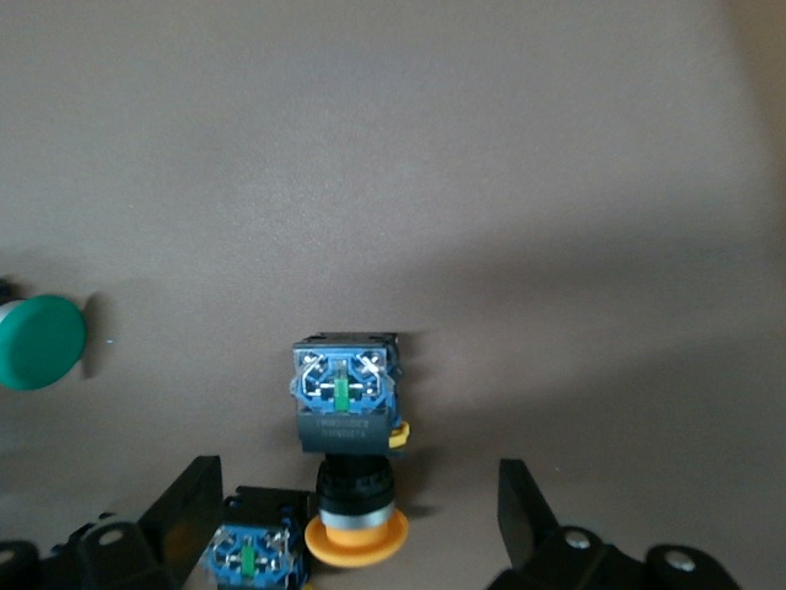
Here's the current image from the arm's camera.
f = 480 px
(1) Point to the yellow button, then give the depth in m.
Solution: (350, 461), 0.165 m
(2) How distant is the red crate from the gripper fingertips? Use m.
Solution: This image doesn't seem to have a red crate in it.
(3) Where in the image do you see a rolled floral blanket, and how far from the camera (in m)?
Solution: I can't see the rolled floral blanket here.
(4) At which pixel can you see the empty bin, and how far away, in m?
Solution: I can't see the empty bin here.
